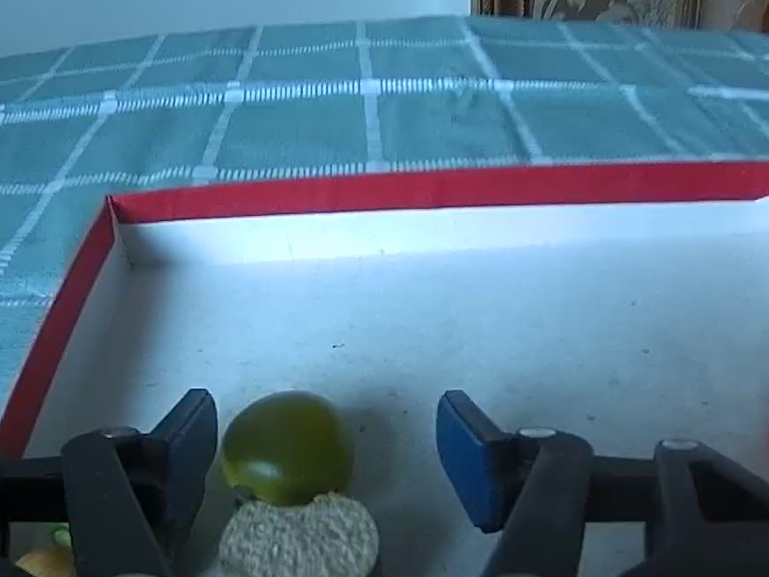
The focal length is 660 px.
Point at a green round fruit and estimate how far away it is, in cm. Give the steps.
Position in the image: (290, 447)
Opposite edges: (223, 471), (345, 430)
Apparent size = √((345 - 223)² + (471 - 430)²) = 129 px
Physical size ≈ 3.2 cm
Distance from the camera = focal length × physical size / apparent size = 660 × 3.2 / 129 = 16.4 cm
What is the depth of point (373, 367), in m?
0.217
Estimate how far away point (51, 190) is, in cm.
34.2
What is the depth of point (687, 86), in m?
0.425
